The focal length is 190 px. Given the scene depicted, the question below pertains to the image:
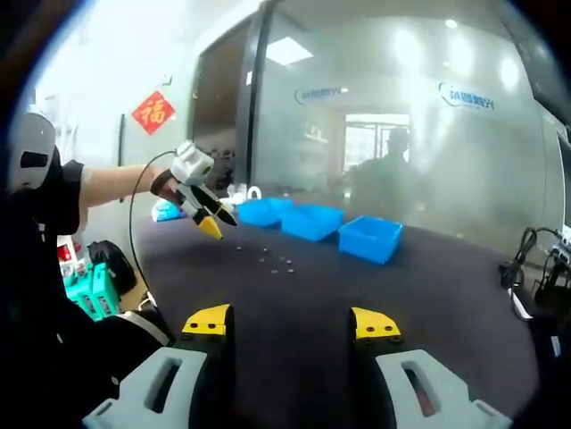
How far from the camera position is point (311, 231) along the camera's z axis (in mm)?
442

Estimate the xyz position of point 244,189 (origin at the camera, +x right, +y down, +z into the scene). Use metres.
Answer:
(-0.232, -0.143, 0.841)

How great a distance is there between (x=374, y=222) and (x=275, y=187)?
606 millimetres

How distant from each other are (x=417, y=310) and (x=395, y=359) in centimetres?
22.1

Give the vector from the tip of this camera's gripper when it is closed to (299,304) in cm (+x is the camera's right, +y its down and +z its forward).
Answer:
(-0.6, 5.5, 10.8)

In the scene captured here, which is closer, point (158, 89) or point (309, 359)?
point (309, 359)

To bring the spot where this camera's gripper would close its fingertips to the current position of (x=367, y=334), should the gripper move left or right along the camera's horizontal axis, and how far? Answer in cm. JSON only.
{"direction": "right", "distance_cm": 2.1}

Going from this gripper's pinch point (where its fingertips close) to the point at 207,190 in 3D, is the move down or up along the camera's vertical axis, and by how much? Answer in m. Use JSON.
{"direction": "up", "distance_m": 0.122}

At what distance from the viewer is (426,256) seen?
0.366 meters

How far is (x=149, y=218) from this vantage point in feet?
1.844

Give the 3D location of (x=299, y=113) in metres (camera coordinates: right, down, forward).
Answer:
(0.017, -0.501, 0.779)

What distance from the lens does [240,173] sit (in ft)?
3.367

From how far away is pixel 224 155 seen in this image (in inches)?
52.92

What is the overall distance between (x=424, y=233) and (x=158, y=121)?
2.015 meters

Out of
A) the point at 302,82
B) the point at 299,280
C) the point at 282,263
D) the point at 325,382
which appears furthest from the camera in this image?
the point at 302,82

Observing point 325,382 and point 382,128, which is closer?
point 325,382

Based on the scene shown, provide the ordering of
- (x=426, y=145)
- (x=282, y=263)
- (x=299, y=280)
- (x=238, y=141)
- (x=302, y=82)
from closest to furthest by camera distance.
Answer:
1. (x=299, y=280)
2. (x=282, y=263)
3. (x=426, y=145)
4. (x=302, y=82)
5. (x=238, y=141)

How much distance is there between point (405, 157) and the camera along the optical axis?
569mm

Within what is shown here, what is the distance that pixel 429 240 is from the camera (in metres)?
0.465

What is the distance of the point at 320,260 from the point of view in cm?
36.0

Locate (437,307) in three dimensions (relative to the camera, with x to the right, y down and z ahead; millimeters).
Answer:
(212, 130, 202)

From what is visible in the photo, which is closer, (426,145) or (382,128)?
(426,145)

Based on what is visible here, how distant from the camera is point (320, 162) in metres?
0.781

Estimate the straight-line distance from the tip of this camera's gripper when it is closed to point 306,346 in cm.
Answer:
8.6

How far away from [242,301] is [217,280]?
6.9 cm

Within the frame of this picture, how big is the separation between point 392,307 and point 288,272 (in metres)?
0.178

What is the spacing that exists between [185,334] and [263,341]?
131 mm
